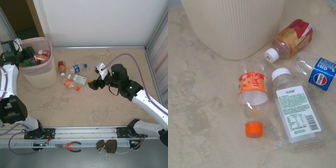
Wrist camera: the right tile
Horizontal alignment with the brown bottle located at x=293, y=39 requires moving which way, left or right?

Right.

How far forward must the end effector still travel before its fingertips draw even with the orange-capped bottle located at x=253, y=93, in cm?

23.8 cm.

How far forward along the gripper's axis does the brown bottle located at x=293, y=39 sit relative to the gripper's fingertips, in cm?

36.8 cm.

